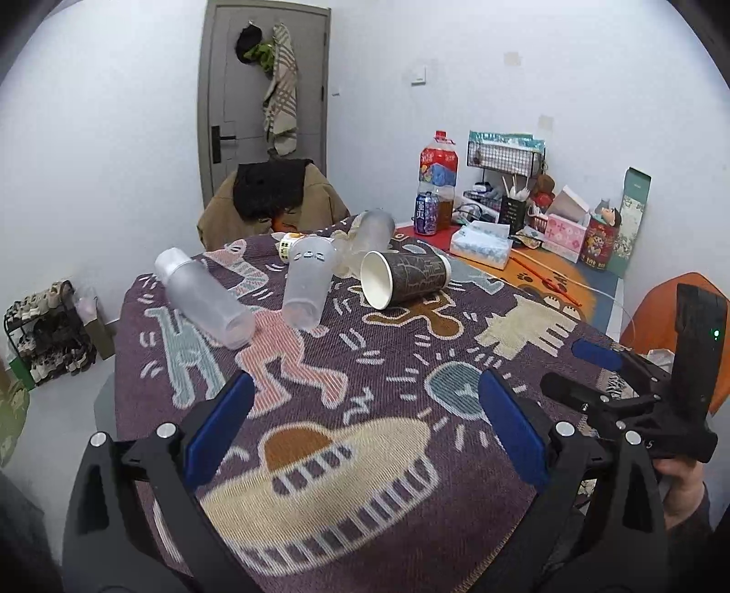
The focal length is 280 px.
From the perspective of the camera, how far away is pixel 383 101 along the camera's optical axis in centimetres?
129.9

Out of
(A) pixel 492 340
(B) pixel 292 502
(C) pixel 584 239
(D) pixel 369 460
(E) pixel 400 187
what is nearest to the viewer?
(B) pixel 292 502

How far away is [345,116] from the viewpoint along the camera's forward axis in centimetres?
158.3

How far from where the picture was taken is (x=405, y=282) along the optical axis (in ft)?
1.339

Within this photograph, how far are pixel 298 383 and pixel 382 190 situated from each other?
57.62 inches

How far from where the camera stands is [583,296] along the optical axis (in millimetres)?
512

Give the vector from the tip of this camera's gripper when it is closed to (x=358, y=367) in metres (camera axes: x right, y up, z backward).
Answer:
(-0.007, -0.055, -0.197)

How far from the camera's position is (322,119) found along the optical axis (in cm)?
172.2

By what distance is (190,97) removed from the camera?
3.595 feet

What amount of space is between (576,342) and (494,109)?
1073mm

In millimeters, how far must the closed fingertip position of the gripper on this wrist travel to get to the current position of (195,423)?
81

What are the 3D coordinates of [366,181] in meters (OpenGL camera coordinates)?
(0.007, 0.697, -1.657)

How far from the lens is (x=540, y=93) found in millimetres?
687

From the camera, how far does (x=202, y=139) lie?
128.6 centimetres

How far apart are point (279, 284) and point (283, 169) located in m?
0.726

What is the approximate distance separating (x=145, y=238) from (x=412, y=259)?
1.685 meters

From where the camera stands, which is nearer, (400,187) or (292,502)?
(292,502)

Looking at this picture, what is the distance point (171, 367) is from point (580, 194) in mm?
1197

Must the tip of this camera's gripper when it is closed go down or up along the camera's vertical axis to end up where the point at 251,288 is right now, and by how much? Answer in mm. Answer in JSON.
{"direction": "up", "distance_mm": 44}

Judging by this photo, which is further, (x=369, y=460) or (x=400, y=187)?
(x=400, y=187)

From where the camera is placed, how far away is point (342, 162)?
69.66 inches

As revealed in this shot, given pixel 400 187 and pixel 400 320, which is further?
pixel 400 187

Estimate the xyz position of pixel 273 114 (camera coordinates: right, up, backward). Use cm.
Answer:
(-55.4, 108.5, -139.3)

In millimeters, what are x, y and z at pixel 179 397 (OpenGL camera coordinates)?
(-215, -122, -257)

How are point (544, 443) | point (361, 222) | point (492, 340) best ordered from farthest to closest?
point (361, 222), point (492, 340), point (544, 443)

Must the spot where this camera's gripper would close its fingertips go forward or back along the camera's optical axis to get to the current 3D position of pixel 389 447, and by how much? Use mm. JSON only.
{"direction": "forward", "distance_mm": 108}

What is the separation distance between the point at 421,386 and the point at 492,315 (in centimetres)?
20.2
